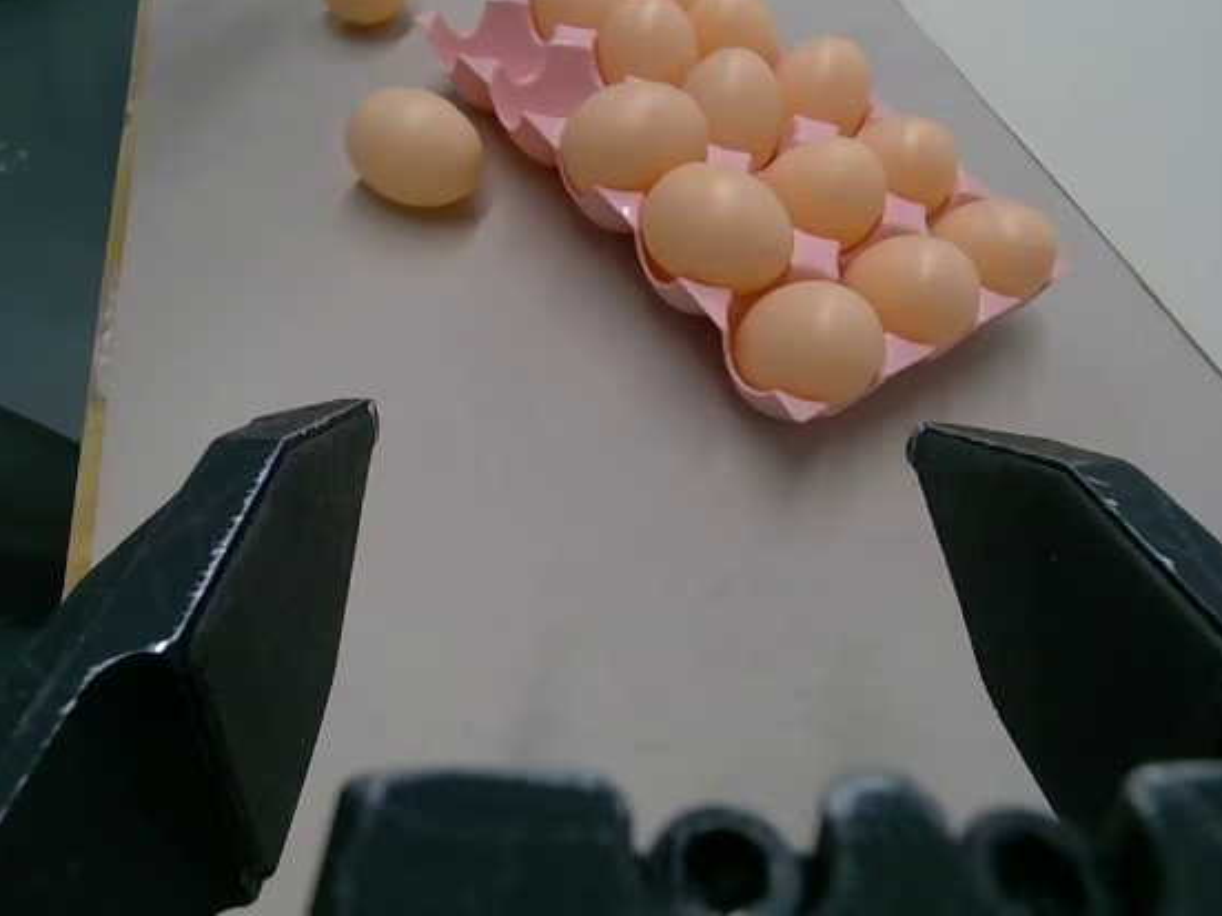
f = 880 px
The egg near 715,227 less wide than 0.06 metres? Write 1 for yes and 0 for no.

1

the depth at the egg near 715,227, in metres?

0.261

